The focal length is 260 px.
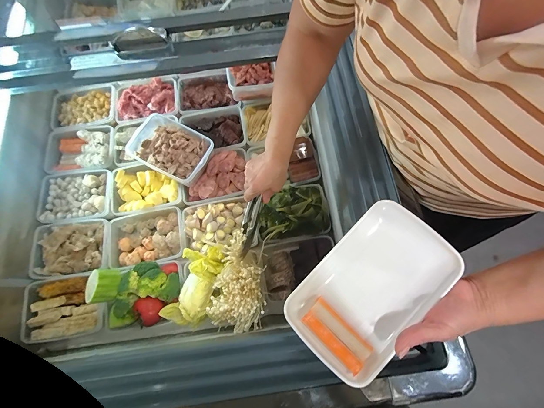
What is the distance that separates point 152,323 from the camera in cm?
53.1

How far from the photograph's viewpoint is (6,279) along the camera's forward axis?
21.34 inches

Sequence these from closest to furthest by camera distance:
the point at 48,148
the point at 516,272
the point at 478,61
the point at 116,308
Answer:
the point at 478,61 < the point at 516,272 < the point at 116,308 < the point at 48,148

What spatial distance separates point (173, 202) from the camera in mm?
634

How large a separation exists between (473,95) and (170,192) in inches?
24.31

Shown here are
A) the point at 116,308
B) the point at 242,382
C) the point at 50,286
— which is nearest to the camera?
the point at 242,382

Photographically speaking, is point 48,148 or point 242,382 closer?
point 242,382

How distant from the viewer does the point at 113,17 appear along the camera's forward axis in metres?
0.817

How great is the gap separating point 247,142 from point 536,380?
1.486 metres

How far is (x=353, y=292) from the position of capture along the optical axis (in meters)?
0.335

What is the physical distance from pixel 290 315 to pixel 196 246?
339mm

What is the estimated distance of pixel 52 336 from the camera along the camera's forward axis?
55.4 cm

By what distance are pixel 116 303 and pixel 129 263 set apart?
0.310ft

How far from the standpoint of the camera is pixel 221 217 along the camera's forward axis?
2.006ft

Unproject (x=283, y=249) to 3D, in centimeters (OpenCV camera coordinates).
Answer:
(2.8, 11.4, 64.3)

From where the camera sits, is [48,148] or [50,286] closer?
[50,286]

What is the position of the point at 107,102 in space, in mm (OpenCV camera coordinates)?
(-467, -287, 728)

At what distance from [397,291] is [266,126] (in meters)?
0.525

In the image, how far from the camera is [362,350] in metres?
0.308

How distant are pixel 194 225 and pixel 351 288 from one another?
1.323 ft

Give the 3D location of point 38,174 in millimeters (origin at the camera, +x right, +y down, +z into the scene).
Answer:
(-590, -74, 648)

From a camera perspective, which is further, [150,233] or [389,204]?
[150,233]

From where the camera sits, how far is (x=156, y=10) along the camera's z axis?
83.4 centimetres
